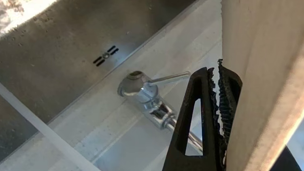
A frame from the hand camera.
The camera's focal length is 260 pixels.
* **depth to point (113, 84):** 47.6cm.
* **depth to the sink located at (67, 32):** 51.6cm.
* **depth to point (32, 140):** 43.6cm.
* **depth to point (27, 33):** 51.9cm.
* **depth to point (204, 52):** 58.0cm.
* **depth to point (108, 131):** 52.0cm.
